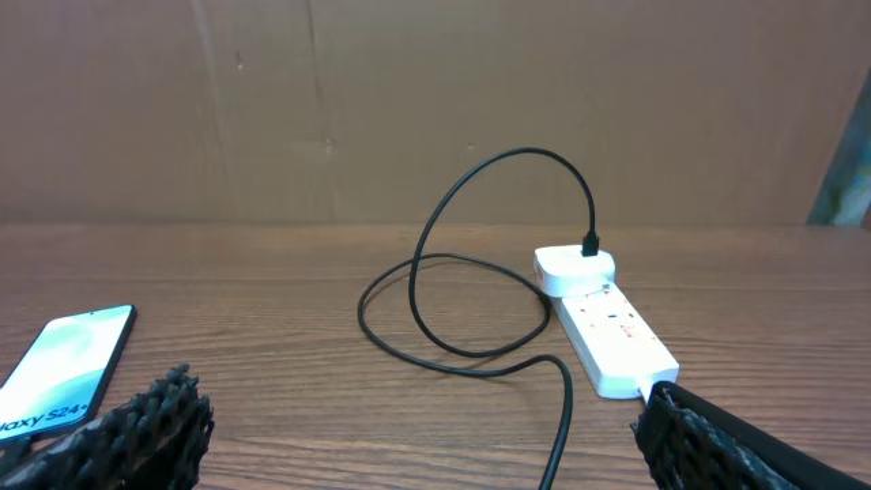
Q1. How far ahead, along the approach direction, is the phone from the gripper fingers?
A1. Approx. 196 millimetres.

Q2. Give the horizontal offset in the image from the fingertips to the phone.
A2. Left by 300 millimetres.

